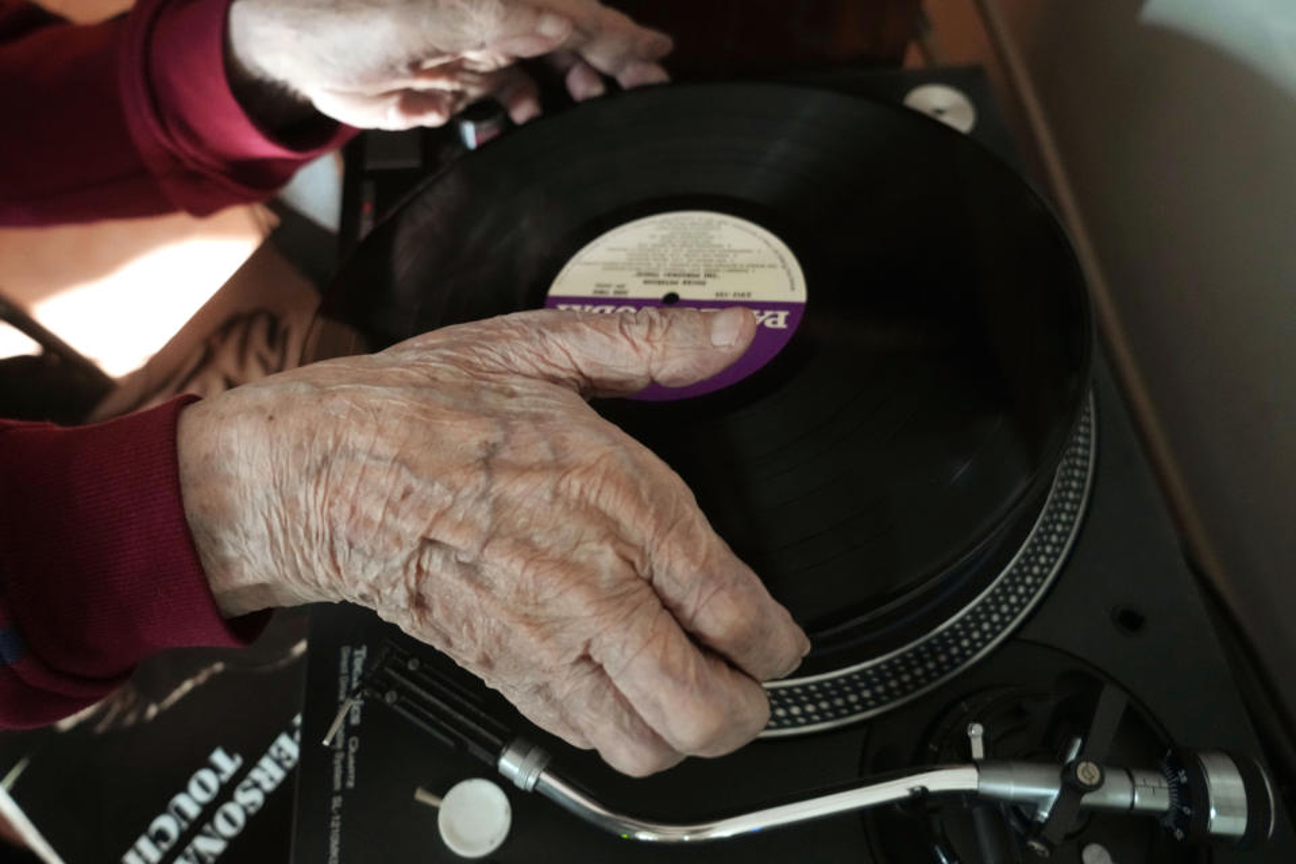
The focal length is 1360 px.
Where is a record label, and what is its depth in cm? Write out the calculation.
Position in the image: (690, 281)
Edge pixels: (566, 265), (803, 297)
Apparent span = sqrt((803 - 566)**2 + (297 - 265)**2) = 239 px
Real span ~ 9.3 cm
Depth = focal length * real span / apparent span = 1360 * 9.3 / 239 = 52.9 cm
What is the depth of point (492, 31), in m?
0.54
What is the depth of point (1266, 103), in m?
0.51
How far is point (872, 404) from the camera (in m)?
0.46
